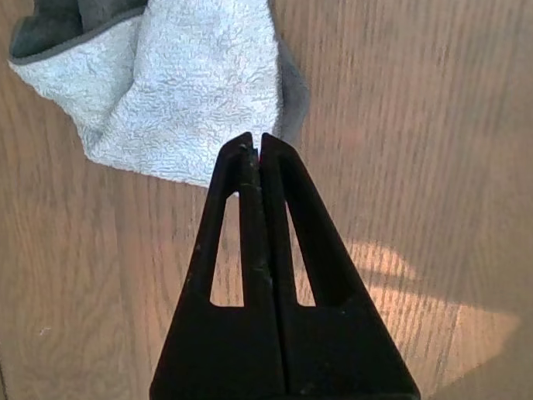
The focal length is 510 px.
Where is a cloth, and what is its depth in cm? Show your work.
Position in the image: (146, 45)
Opposite edges: (34, 7), (304, 115)
Size in the image = √((304 - 34)² + (115 - 7)²) = 291 px
True size ≈ 17.5 cm
Distance = focal length × true size / size in the image = 510 × 17.5 / 291 = 30.7 cm
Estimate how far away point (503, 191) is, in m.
0.326
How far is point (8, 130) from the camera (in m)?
0.344
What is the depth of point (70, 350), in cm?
41.5
